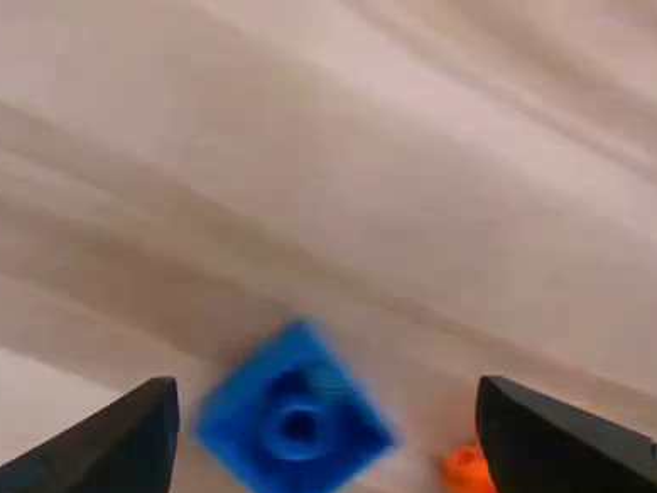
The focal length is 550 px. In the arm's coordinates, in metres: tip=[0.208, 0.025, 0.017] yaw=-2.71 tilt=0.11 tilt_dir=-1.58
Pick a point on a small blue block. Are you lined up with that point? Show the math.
Small blue block: at (294, 421)
Spot straight below the gripper: (318, 351)
Gap right in the image ≈ -0.006 m
Gap up in the image ≈ -0.018 m
Image right, in the arm's axes = (cos(yaw), sin(yaw)) = (cos(-2.71), sin(-2.71)) = (-0.908, -0.418)
Image up, in the arm's axes = (-sin(yaw), cos(yaw)) = (0.418, -0.908)
Move = gap right × image right + gap up × image up = -0.006 × (-0.908, -0.418) + (-0.018) × (0.418, -0.908) = (-0.002, 0.019) m
Goal = tip + move = (0.208, 0.025) + (-0.002, 0.019) = (0.206, 0.044) m
Distance to move = √((-0.002)² + 0.019²) = 0.019 m
Lined up (within 0.02 m)? 0.019 < 0.02, so yes
